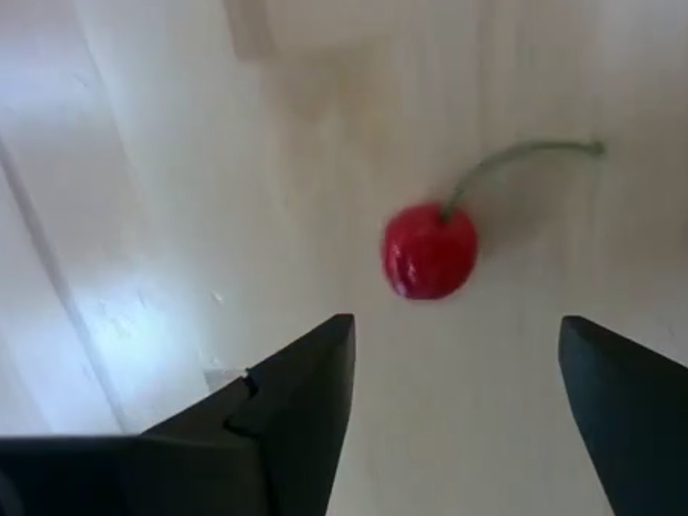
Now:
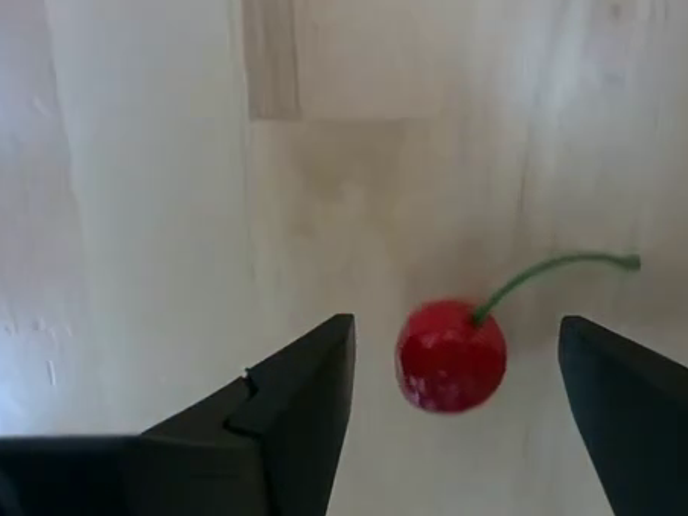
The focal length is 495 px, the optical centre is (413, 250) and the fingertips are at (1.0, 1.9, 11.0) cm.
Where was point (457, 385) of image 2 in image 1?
[434, 276]
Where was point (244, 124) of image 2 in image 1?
[234, 66]
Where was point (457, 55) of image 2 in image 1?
out of view
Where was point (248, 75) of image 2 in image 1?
[229, 20]
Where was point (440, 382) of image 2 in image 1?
[419, 276]
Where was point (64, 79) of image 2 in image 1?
[95, 51]
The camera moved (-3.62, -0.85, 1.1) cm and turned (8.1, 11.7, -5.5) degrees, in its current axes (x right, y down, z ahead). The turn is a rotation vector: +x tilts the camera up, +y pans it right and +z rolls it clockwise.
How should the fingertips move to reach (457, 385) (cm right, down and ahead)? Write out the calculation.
In image 1: (434, 276)
Lens distortion: small
With the camera's turn undone = (434, 276) rotated by (-8.1, -11.7, 5.5) degrees = (326, 345)
Disparity in x = 326 - 457 = -131 px
Pixels from centre = 326 - 413 = -87 px
Depth = (focal length * move right - pixels from centre * move ahead) / disparity = (495 * (-3.62) - (-87) * 1.1) / (-131) = (-1791.9 - (-95.7)) / (-131) = -1696.2 / (-131) = 12.9 cm
Right of the camera = (x - centre x) * depth / focal length = (457 - 413) * 12.9 / 495 = 1.1 cm
Down from the camera = (y - centre y) * depth / focal length = (385 - 250) * 12.9 / 495 = 3.5 cm
From the fingertips = (right, down, depth) - fingertips = (1.1, 3.5, 12.9) - (1.0, 1.9, 11.0) = (0.1, 1.6, 1.9) cm
Between the fingers? no
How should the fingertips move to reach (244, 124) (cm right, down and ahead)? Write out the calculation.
In image 1: (234, 66)
Lens distortion: small
With the camera's turn undone = (234, 66) rotated by (-8.1, -11.7, 5.5) degrees = (138, 107)
Disparity in x = 138 - 244 = -106 px
Pixels from centre = 138 - 413 = -275 px
Depth = (focal length * move right - pixels from centre * move ahead) / disparity = (495 * (-3.62) - (-275) * 1.1) / (-106) = (-1791.9 - (-302.5)) / (-106) = -1489.4 / (-106) = 14.1 cm
Right of the camera = (x - centre x) * depth / focal length = (244 - 413) * 14.1 / 495 = -4.8 cm
Down from the camera = (y - centre y) * depth / focal length = (124 - 250) * 14.1 / 495 = -3.6 cm
From the fingertips = (right, down, depth) - fingertips = (-4.8, -3.6, 14.1) - (1.0, 1.9, 11.0) = (-5.8, -5.5, 3.1) cm
Between the fingers? no
